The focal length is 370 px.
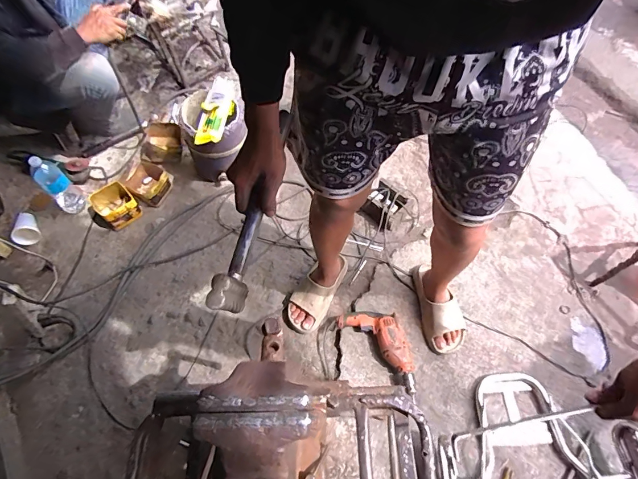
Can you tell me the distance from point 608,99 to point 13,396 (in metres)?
2.668

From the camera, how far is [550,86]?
508 mm

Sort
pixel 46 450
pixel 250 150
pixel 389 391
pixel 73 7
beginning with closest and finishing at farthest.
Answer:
pixel 250 150, pixel 389 391, pixel 46 450, pixel 73 7

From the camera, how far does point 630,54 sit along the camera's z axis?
200.7 cm

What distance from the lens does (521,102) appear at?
0.510 m

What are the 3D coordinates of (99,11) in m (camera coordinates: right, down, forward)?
(-0.625, -0.646, 1.093)

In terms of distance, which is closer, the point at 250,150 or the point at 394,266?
the point at 250,150

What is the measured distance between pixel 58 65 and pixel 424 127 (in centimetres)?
109.1

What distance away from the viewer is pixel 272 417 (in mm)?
451

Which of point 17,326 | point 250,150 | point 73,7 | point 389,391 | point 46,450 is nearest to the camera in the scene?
point 250,150

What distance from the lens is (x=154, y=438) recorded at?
63.2cm

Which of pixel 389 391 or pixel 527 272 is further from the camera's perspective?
pixel 527 272

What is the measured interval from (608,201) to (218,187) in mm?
1512

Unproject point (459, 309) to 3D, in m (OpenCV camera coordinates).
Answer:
(0.454, 0.229, 1.192)

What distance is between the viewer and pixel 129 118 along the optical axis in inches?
60.32

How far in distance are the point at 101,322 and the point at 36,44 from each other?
82.8cm

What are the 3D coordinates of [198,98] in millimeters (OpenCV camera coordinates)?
(-402, -464, 1263)

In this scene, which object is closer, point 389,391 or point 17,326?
point 389,391

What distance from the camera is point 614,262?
1.318 metres

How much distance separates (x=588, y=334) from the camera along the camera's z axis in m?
1.216

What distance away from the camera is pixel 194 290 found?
1250mm

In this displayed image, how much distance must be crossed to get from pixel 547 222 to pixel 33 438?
5.963 ft

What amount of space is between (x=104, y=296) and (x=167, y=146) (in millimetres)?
574
